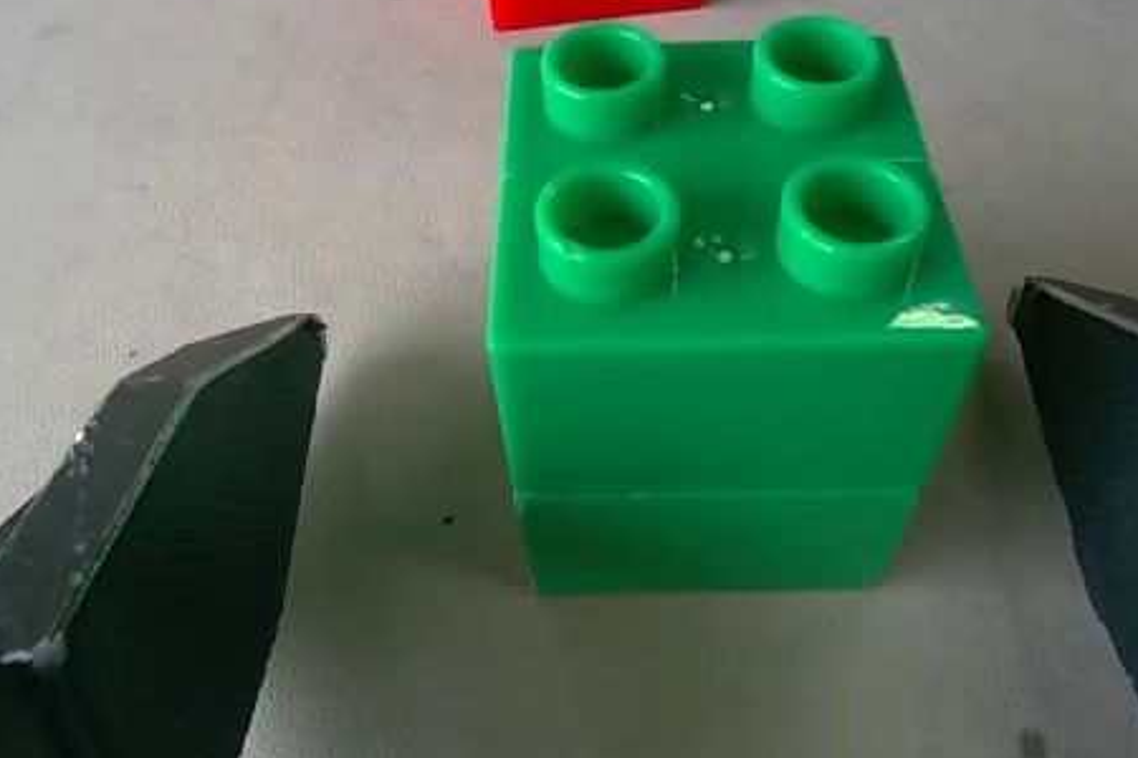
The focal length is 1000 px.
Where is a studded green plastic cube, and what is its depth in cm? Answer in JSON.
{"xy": [739, 334], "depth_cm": 6.5}
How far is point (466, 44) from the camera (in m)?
0.14
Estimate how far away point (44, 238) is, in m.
0.12
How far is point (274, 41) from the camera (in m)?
0.14
